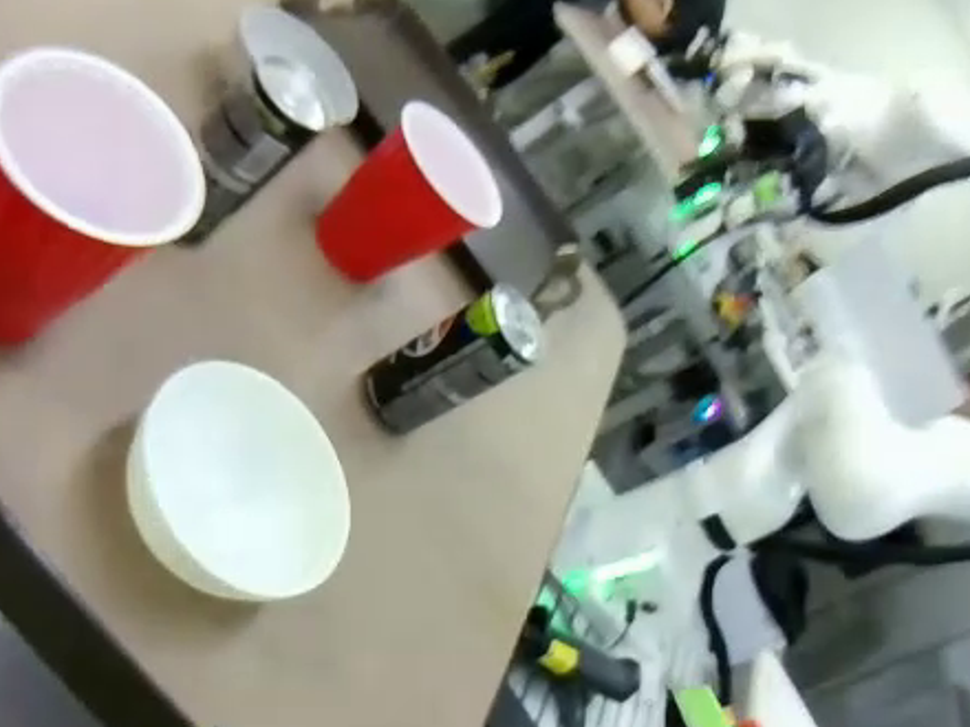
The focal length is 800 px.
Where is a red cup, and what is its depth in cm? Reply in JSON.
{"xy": [424, 188], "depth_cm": 44.8}
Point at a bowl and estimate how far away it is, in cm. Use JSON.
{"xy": [236, 485], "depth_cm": 34.9}
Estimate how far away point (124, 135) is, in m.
0.286
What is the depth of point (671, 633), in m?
0.974
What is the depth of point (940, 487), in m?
0.650
